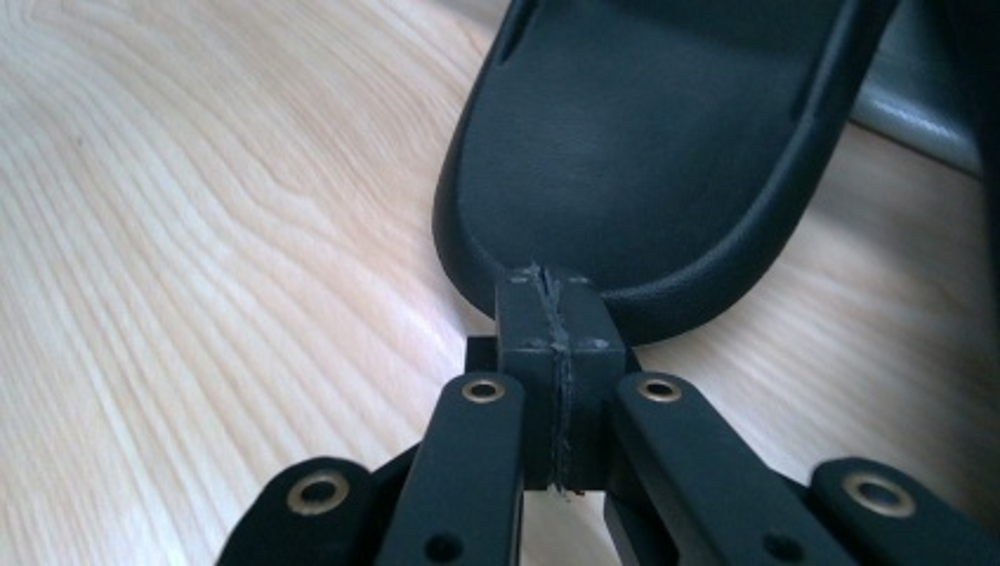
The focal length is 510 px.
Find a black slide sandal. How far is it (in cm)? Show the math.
Location: (656, 109)
Edges: (444, 172), (821, 172)
Span in pixels = 821 − 444 = 377 px
Real span ≈ 8.2 cm
Distance from the camera = focal length × real span / span in pixels = 510 × 8.2 / 377 = 11.1 cm
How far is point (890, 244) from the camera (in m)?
0.133
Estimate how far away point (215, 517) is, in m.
0.118
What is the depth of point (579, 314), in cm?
8.5
